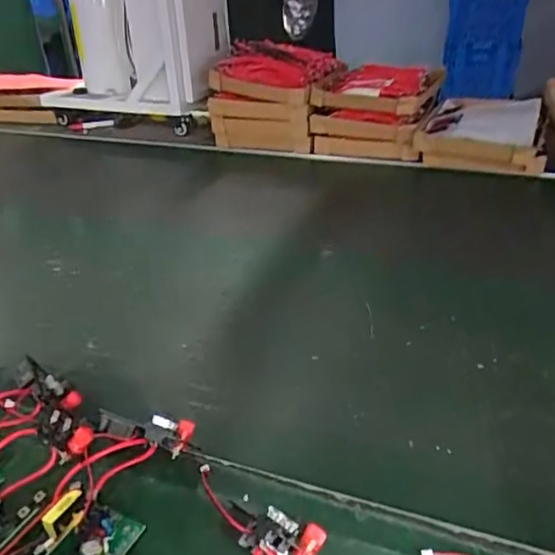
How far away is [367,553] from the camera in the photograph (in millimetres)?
441

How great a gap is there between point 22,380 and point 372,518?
387 mm

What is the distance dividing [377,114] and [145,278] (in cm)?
52.8

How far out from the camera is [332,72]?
3.884 feet

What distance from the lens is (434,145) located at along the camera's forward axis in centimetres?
104.9

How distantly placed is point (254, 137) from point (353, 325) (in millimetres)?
612

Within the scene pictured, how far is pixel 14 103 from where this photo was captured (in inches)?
59.41

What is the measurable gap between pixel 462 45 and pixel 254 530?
92.62 inches

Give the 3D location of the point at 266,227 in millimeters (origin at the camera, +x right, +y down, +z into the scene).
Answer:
(-21, -89, 1007)

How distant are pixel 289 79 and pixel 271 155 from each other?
0.162 metres

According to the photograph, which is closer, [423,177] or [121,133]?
[423,177]

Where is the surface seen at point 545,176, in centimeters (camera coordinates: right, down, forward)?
(48.8, -18.5, 102.0)

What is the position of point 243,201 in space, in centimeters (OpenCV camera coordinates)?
(-6.3, -14.0, 103.0)

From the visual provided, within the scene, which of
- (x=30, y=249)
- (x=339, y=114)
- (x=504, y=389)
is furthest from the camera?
(x=339, y=114)

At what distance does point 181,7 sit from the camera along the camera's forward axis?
97.5 centimetres

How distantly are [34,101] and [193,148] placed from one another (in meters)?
0.495

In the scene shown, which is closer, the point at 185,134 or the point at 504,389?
the point at 504,389

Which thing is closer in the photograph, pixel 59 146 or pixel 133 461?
pixel 133 461

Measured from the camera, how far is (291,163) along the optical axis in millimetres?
1167

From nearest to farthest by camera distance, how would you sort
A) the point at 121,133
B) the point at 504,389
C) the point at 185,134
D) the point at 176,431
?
the point at 176,431
the point at 504,389
the point at 185,134
the point at 121,133

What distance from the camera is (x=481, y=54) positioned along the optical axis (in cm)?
235.4

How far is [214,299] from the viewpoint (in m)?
1.022

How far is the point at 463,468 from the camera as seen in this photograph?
516 mm
